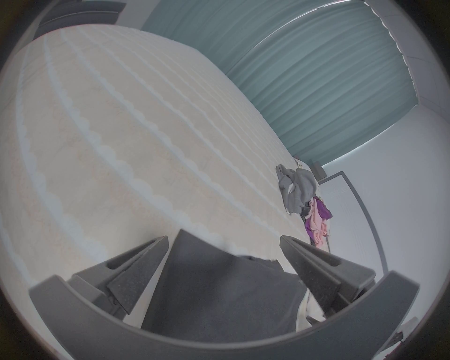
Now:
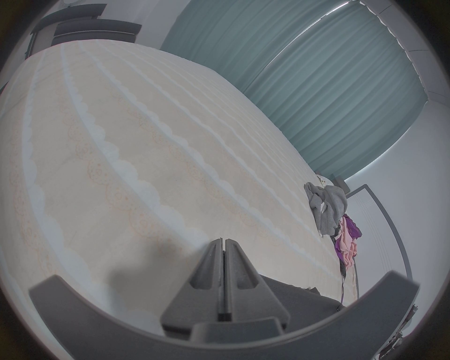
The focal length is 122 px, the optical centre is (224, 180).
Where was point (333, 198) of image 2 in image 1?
[301, 180]
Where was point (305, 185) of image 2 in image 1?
[277, 167]
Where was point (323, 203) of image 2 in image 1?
[292, 184]
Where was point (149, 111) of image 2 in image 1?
[125, 100]
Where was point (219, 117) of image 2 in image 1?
[191, 101]
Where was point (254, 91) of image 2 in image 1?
[237, 73]
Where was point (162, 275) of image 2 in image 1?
[135, 230]
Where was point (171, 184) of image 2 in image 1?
[142, 162]
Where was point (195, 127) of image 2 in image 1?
[166, 112]
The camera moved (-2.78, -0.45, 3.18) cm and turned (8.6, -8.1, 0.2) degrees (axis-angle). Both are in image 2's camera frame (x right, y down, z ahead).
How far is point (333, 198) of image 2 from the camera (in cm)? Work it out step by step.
Same point in image 1: (301, 180)
Lens distortion: too large to triangulate
Depth ≈ 32.6 cm
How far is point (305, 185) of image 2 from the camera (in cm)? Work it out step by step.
Same point in image 1: (277, 167)
Lens distortion: too large to triangulate
Depth ≈ 42.5 cm
